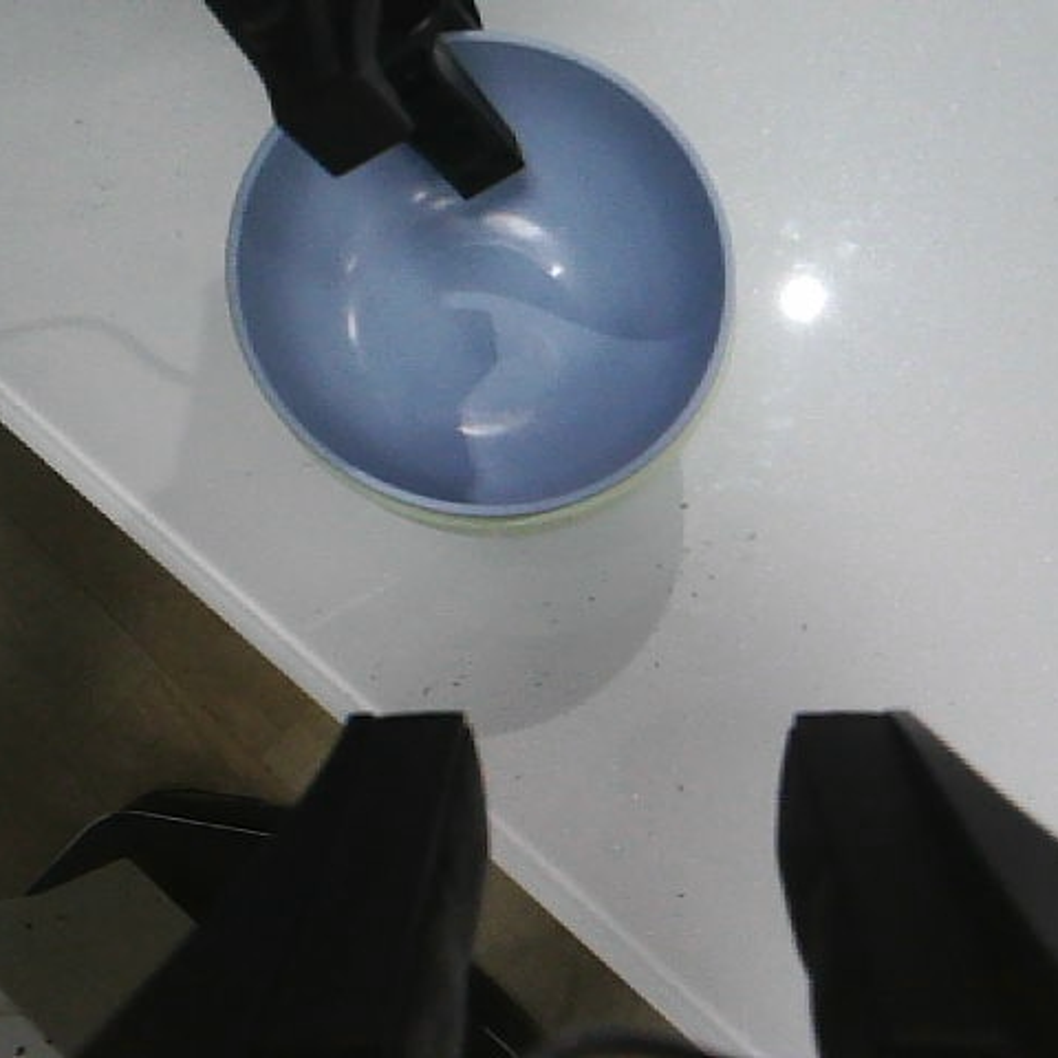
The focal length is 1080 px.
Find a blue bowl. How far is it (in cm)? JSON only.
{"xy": [492, 353], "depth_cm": 34.8}
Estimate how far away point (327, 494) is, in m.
0.35
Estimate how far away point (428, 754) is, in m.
0.10
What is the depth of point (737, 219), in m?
0.39
